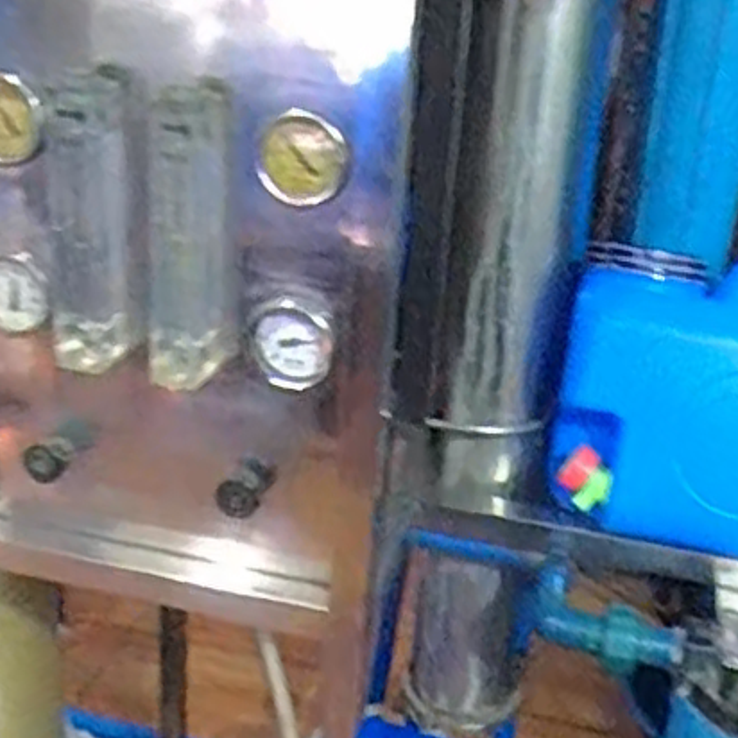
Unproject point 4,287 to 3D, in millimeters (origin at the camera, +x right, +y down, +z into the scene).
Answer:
(-281, -64, 813)

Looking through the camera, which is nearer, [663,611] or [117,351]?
[117,351]

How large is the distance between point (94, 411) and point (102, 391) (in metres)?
0.026

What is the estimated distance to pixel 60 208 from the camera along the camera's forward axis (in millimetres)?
762

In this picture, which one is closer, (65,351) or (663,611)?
(65,351)

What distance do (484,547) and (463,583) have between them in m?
0.059

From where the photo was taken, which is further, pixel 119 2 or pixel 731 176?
pixel 731 176

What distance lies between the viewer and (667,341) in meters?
0.834

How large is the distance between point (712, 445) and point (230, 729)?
1372 mm

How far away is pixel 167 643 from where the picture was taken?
145.9cm

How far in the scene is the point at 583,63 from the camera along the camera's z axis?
0.851 metres

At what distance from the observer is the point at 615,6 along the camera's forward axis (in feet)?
2.781

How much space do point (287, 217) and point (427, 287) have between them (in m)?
0.197

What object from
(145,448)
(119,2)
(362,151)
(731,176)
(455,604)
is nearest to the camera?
(362,151)

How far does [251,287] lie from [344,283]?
0.094 metres

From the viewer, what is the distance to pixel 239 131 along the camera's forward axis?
71.1 cm

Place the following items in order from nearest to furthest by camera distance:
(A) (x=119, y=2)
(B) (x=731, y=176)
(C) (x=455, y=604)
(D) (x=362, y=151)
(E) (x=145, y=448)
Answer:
(D) (x=362, y=151), (A) (x=119, y=2), (E) (x=145, y=448), (B) (x=731, y=176), (C) (x=455, y=604)

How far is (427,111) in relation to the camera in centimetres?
82.7

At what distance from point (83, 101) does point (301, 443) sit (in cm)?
29.5

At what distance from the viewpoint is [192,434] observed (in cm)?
81.9

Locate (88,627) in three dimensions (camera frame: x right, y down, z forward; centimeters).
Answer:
(-49.0, 45.3, 187.7)

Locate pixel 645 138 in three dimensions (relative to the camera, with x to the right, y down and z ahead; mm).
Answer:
(254, -211, 918)

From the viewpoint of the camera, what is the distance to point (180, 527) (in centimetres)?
87.1
